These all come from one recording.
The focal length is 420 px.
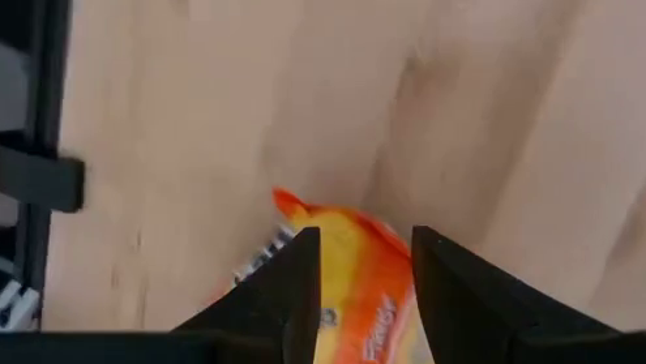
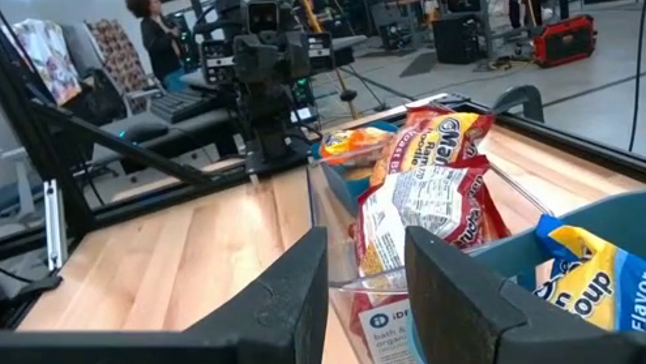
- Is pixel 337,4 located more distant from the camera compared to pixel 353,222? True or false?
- true
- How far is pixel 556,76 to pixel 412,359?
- around 3531 millimetres
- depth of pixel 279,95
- around 721 millimetres
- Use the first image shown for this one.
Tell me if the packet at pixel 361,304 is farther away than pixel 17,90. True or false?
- false
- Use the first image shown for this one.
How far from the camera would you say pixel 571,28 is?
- around 133 millimetres
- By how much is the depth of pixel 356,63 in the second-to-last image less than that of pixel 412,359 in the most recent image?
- 128 millimetres
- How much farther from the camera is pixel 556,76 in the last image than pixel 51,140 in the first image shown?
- 3004 millimetres
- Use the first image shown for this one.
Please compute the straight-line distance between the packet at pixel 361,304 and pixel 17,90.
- around 185 millimetres
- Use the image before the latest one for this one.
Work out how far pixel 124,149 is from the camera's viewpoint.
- around 190 millimetres
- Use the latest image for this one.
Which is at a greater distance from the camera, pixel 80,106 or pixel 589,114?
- pixel 80,106
